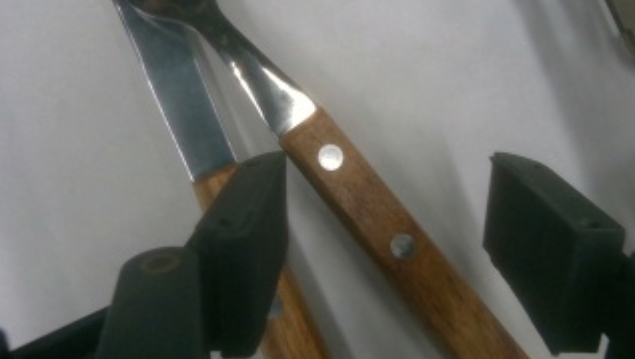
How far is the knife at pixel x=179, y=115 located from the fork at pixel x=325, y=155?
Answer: 4.7 centimeters
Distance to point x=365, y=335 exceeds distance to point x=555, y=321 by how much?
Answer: 5.1 centimeters
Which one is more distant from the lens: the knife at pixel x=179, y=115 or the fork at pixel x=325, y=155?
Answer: the knife
